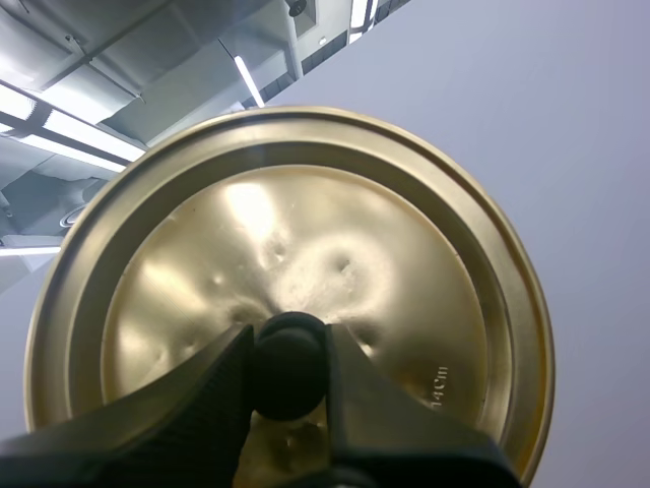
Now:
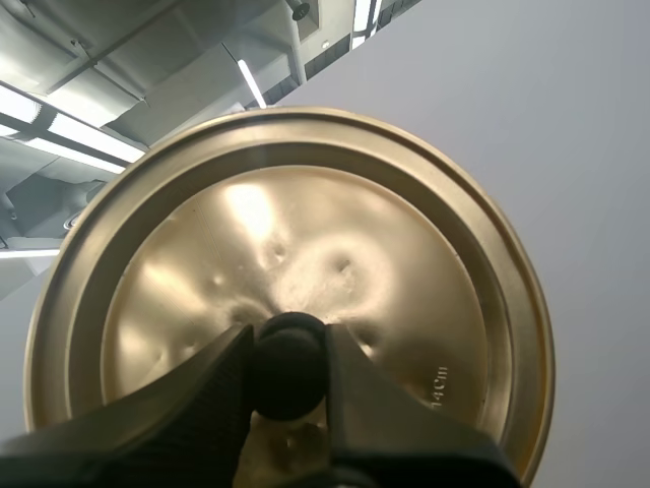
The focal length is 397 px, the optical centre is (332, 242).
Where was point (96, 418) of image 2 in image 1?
on the gripper
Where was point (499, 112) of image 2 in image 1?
[495, 107]
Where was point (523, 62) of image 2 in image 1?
[520, 58]
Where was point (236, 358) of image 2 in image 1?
on the gripper
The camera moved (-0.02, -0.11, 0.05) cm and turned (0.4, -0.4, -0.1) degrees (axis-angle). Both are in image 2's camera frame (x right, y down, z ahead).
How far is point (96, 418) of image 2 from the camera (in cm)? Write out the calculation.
In image 1: it moves with the camera, so can't triangulate
Depth ≈ 6.7 cm
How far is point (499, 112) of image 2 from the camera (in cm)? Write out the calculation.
In image 1: (495, 107)
Lens distortion: small
Corrected for the turn = (495, 107) rotated by (-0.4, 0.4, 0.1) degrees = (498, 110)
Shift in y = 110 - 112 = -2 px, too small to triangulate
Depth ≈ 30.7 cm
